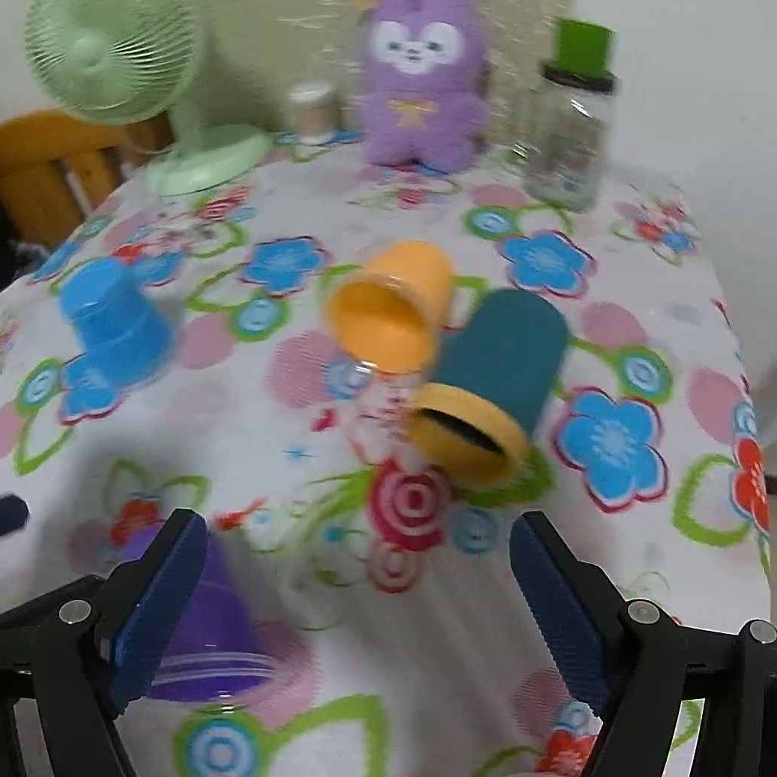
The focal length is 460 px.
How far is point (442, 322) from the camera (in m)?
0.256
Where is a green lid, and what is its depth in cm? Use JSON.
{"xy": [584, 46], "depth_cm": 26.5}
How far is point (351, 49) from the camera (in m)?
0.443
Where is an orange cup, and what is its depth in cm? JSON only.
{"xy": [388, 313], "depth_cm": 31.6}
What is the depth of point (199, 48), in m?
0.333
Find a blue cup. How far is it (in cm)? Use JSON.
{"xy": [118, 324], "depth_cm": 27.3}
